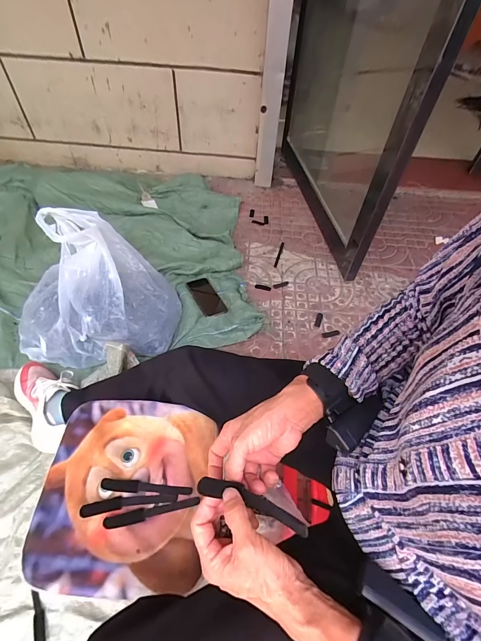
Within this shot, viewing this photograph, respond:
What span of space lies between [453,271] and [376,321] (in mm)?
97

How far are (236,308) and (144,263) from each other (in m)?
0.310

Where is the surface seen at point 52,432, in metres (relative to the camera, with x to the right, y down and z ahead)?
(-0.412, 0.245, 0.684)

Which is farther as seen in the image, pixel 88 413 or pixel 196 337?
pixel 196 337

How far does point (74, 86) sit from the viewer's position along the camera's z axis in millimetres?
1146

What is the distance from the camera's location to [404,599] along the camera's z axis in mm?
275

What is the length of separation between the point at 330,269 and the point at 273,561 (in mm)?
1053

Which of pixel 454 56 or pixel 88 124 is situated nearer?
pixel 454 56

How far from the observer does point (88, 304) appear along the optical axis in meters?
0.784

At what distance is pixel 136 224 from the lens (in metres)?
1.128

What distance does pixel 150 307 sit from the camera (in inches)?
34.07

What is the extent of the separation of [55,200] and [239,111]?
2.754 ft

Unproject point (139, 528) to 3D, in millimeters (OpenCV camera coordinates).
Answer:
(-144, 297, 447)

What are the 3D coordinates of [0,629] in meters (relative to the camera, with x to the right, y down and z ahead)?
(-0.427, 0.551, 0.558)

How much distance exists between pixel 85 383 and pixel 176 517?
0.443 metres

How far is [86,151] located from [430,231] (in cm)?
158.5

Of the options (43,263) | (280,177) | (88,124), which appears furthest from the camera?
(280,177)

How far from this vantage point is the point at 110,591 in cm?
40.3

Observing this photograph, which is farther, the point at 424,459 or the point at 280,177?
the point at 280,177

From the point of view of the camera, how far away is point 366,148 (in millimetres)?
1690

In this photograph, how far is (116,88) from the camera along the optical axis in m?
1.161

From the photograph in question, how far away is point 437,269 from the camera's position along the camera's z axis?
0.330 meters

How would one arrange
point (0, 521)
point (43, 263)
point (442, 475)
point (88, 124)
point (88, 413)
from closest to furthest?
point (442, 475), point (88, 413), point (0, 521), point (43, 263), point (88, 124)
